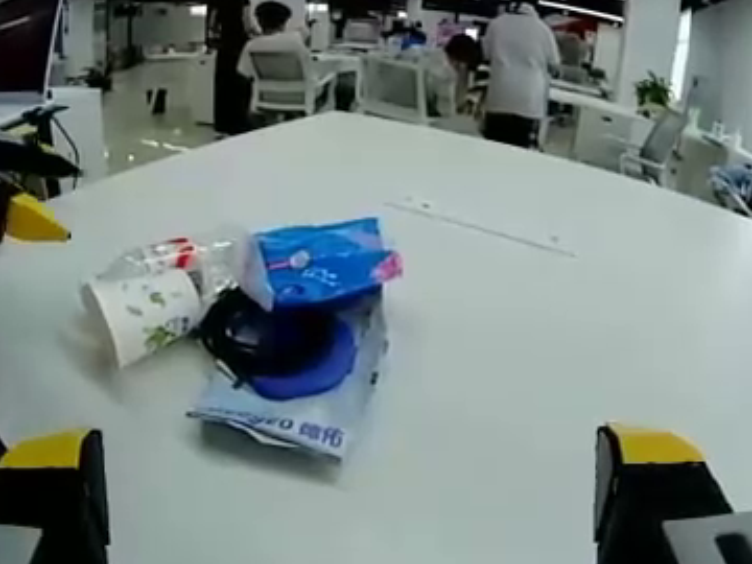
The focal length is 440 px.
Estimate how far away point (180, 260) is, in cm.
37.2
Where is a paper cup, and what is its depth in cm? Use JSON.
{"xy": [145, 314], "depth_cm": 29.3}
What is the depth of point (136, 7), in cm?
484.0
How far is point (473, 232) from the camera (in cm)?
59.3
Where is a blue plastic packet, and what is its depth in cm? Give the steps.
Location: (303, 264)
Edges: (245, 272), (397, 255)
Span in pixels = √((397 − 245)² + (272 − 255)²) = 153 px
Real span ≈ 13.4 cm
Depth = focal length × real span ÷ span in pixels = 440 × 13.4 ÷ 153 = 38.5 cm
